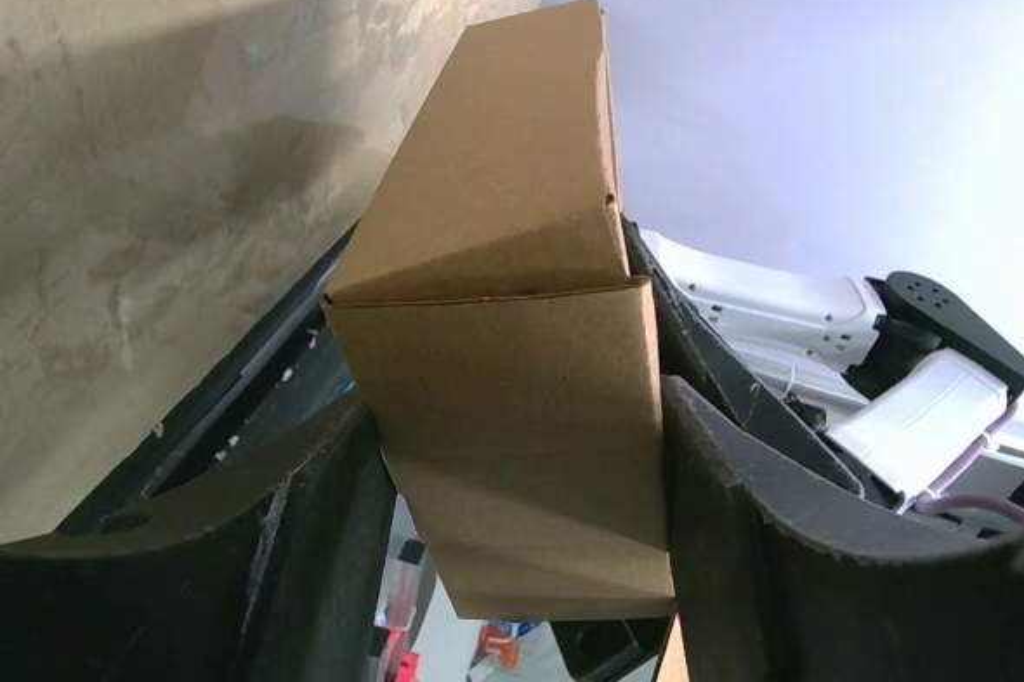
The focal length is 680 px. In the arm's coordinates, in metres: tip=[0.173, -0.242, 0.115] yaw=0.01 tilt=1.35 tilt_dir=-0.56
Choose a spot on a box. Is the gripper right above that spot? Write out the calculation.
Box: at (492, 318)
Spot straight below the gripper: (62, 252)
Gap right in the picture ≈ 0.008 m
Gap up in the picture ≈ 0.044 m, after correcting for the viewing angle (in raw pixels, the point is below the landing spot)
Picture right, in the arm's axes = (cos(yaw), sin(yaw)) = (cos(0.01), sin(0.01)) = (1.000, 0.010)
Picture up, in the arm's axes = (-sin(yaw), cos(yaw)) = (-0.010, 1.000)
Move = gap right × picture right + gap up × picture up = 0.008 × (1.000, 0.010) + 0.044 × (-0.010, 1.000) = (0.008, 0.044) m
Goal = tip + move = (0.173, -0.242) + (0.008, 0.044) = (0.181, -0.198) m
Length of the move = √(0.008² + 0.044²) = 0.045 m
Lined up (within 0.02 m)? 0.045 ≥ 0.02, so no
